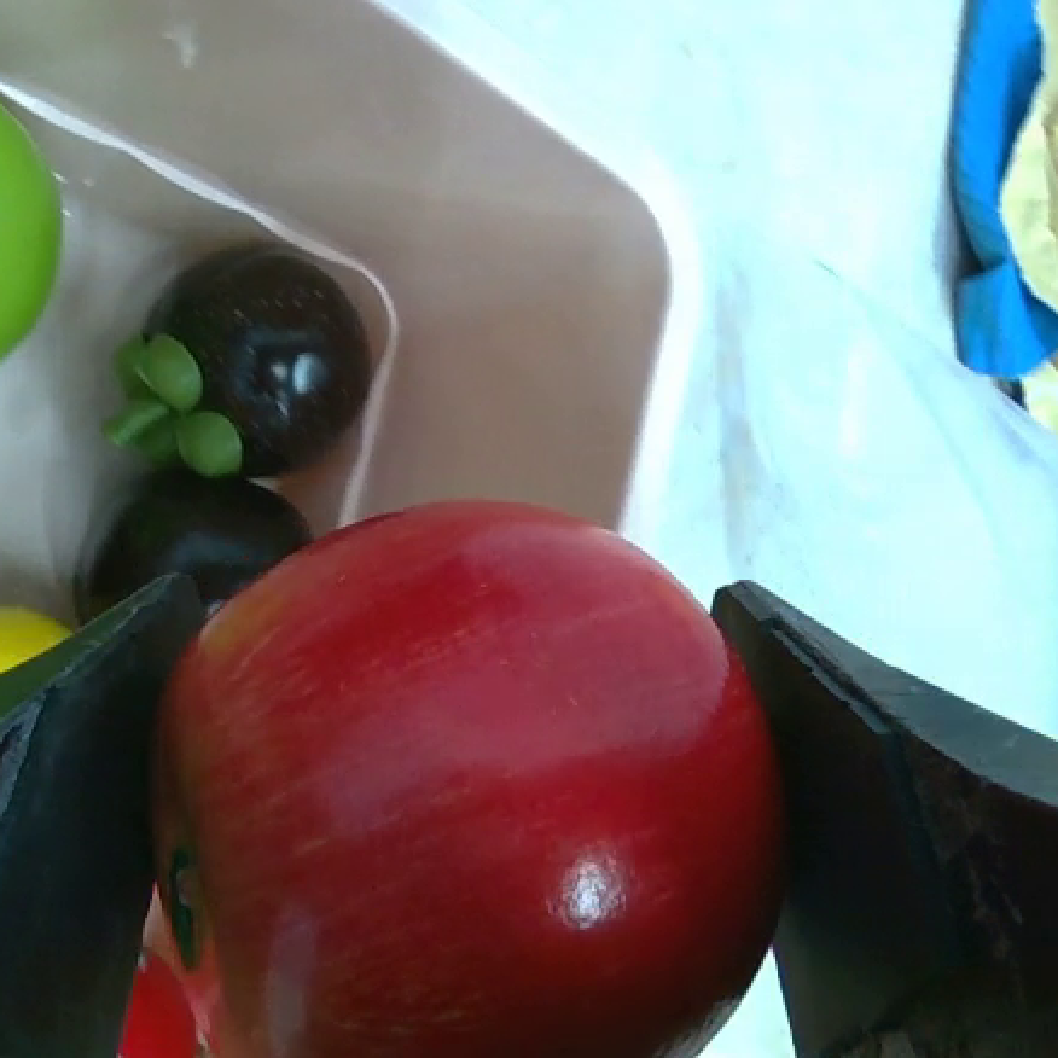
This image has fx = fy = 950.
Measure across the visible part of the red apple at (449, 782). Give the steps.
Actual span ≈ 6.8 cm
Opposite edges: (158, 782), (776, 782)
Span in pixels = 776 − 158 = 618 px
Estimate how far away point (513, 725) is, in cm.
9.1
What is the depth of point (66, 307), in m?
0.27
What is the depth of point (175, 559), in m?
0.24
